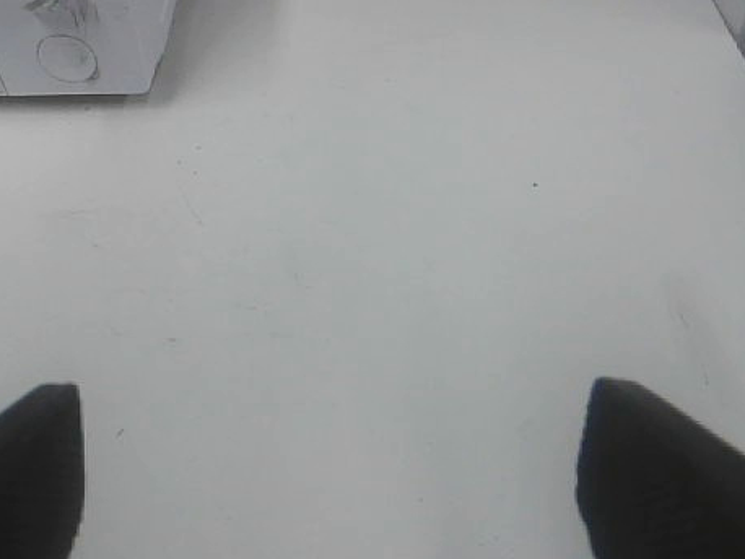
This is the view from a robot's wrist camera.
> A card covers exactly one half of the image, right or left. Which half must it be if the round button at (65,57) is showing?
Right
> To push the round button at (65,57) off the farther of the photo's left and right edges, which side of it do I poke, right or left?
Left
